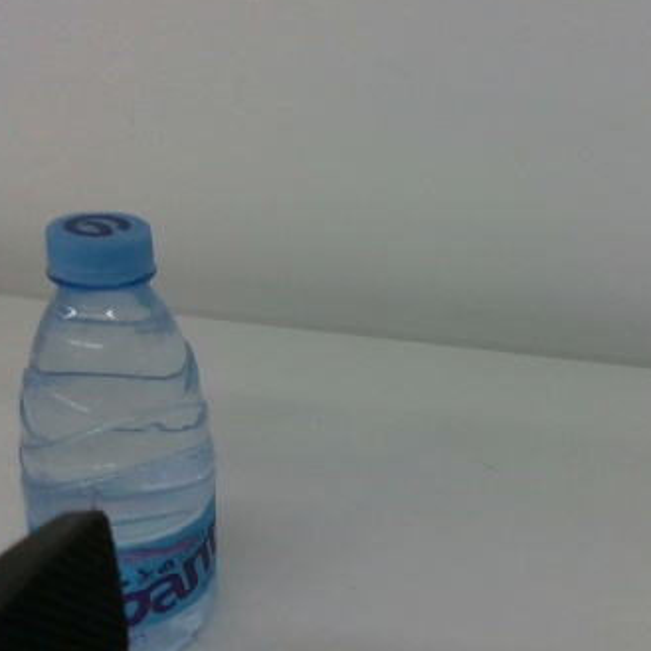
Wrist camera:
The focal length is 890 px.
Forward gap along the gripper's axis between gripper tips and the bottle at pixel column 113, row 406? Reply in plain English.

The approach depth from the fingertips to the bottle at pixel column 113, row 406 is about 16.1 centimetres.

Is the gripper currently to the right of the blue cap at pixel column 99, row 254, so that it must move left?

Yes

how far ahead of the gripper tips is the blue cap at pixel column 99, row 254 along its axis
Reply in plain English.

The gripper's remaining advance to be level with the blue cap at pixel column 99, row 254 is 16.0 centimetres.

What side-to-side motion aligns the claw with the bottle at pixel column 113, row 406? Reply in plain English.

To line the gripper up with the bottle at pixel column 113, row 406, it needs to move 10.4 centimetres left.

